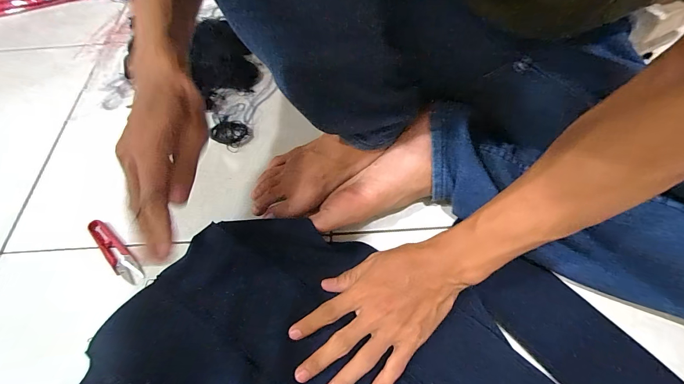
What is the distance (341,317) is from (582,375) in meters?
0.231

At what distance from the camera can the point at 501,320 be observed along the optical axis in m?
0.323

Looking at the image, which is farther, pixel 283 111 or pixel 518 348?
pixel 283 111

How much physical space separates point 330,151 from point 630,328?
13.93 inches

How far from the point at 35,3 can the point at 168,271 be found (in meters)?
0.698

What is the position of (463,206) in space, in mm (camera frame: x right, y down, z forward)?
(135, 16, 361)

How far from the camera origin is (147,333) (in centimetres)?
32.7

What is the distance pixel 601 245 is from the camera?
0.318 meters

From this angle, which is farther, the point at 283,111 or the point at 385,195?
the point at 283,111

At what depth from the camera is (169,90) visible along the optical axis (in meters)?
0.285

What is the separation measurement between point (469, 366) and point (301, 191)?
9.68 inches

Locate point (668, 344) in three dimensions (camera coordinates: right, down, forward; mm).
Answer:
(312, 146, 311)

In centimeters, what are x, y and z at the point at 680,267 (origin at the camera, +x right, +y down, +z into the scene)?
(29.9, 6.7, 28.7)

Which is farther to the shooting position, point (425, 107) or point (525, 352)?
point (425, 107)

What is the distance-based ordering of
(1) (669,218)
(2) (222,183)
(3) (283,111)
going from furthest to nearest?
1. (3) (283,111)
2. (2) (222,183)
3. (1) (669,218)

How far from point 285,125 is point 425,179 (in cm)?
22.1

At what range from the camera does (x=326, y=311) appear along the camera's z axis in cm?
32.3

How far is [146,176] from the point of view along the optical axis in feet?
0.867

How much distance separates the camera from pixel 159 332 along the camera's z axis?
32.6 centimetres

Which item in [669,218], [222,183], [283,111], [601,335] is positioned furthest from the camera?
[283,111]

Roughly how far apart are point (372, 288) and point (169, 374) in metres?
0.205

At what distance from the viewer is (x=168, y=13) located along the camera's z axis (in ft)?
1.005

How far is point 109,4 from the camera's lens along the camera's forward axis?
0.633 metres
